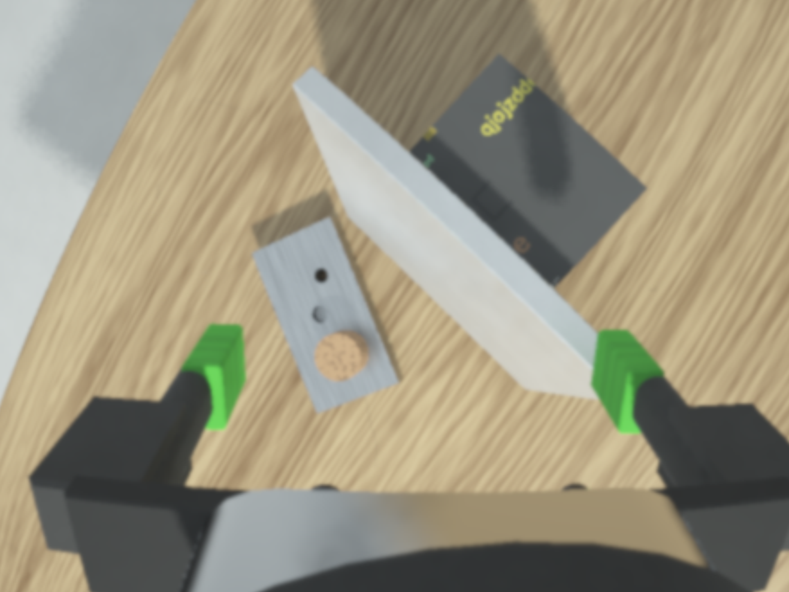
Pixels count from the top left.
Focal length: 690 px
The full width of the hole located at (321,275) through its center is 0.3 inches.
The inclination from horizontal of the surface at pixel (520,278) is 15°.
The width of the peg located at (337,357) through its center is 1.0 inches.
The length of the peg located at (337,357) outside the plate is 0.7 inches.
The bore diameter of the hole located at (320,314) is 0.4 inches.
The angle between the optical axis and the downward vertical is 13°.
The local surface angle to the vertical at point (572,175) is 90°.
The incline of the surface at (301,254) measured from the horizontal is 0°.
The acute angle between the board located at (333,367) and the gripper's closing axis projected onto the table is 66°.
